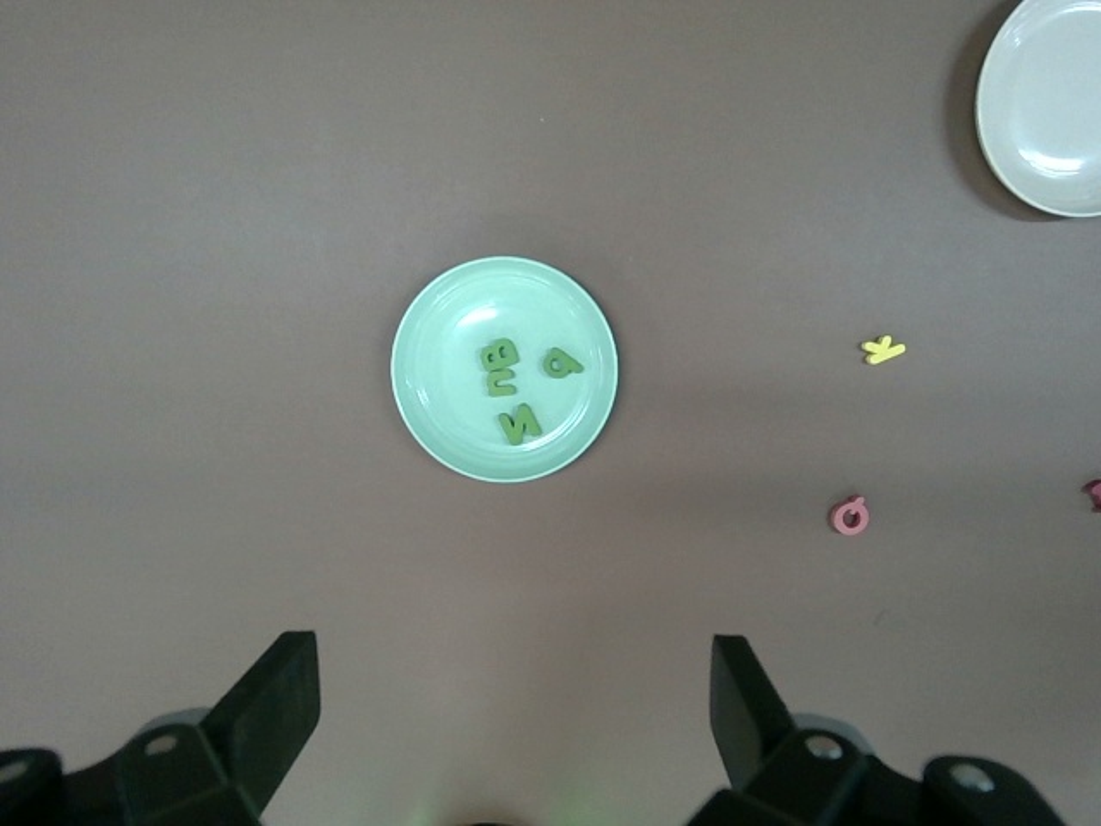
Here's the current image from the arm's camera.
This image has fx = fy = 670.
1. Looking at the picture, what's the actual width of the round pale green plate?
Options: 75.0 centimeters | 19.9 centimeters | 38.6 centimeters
19.9 centimeters
